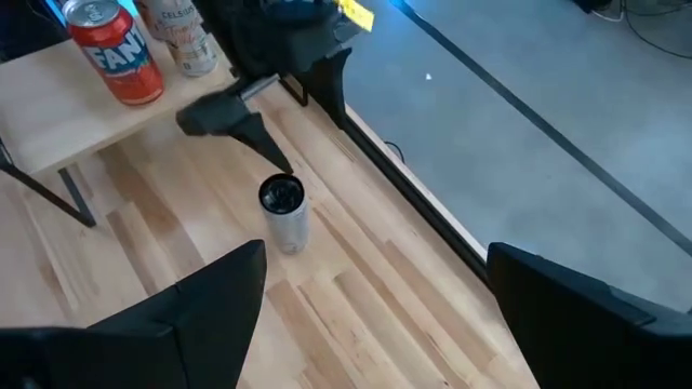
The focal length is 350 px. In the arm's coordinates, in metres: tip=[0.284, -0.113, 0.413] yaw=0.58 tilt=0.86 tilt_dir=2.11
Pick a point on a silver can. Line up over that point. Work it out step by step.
Silver can: pixel (184, 23)
Where the gripper would land: (344, 357)
Offset right in the picture ≈ -0.207 m
Offset up in the picture ≈ 0.348 m
Picture right, in the arm's axes = (cos(yaw), sin(yaw)) = (cos(0.58), sin(0.58)) = (0.836, 0.548)
Picture up, in the arm's axes = (-sin(yaw), cos(yaw)) = (-0.548, 0.836)
Move = offset right × picture right + offset up × picture up = -0.207 × (0.836, 0.548) + 0.348 × (-0.548, 0.836) = (-0.364, 0.177) m
New position = tip + move = (0.284, -0.113) + (-0.364, 0.177) = (-0.080, 0.064) m
Distance to move = √((-0.364)² + 0.177²) = 0.405 m
Already lined up (within 0.02 m)? 0.405 ≥ 0.02, so no
